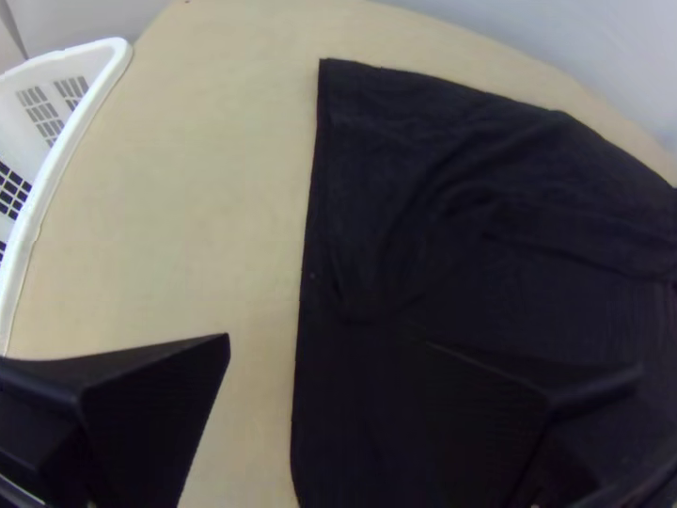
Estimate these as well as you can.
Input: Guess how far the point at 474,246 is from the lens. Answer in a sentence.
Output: In camera coordinates, the point at 474,246 has a depth of 21.2 cm.
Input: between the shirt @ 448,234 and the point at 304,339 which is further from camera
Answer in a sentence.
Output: Of the two, the shirt @ 448,234 and the point at 304,339, the farther is the shirt @ 448,234.
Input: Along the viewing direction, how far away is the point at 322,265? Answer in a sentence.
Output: Seen from the camera, the point at 322,265 lies at a depth of 19.5 cm.
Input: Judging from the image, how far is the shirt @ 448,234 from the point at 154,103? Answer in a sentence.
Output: The distance separating the shirt @ 448,234 and the point at 154,103 is roughly 26.0 cm.
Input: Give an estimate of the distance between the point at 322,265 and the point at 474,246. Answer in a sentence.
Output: The real-world distance between the point at 322,265 and the point at 474,246 is approximately 10.7 cm.
